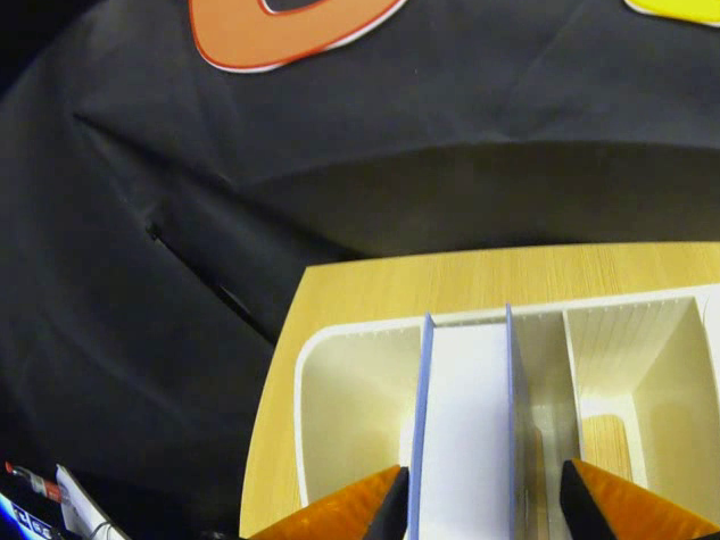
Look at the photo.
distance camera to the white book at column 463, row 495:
0.088 metres
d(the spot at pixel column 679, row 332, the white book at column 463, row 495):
0.184 metres
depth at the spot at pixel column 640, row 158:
0.258 metres
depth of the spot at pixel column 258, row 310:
0.715 metres
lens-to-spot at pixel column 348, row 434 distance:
0.226 metres
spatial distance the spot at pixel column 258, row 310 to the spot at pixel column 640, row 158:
0.691 metres
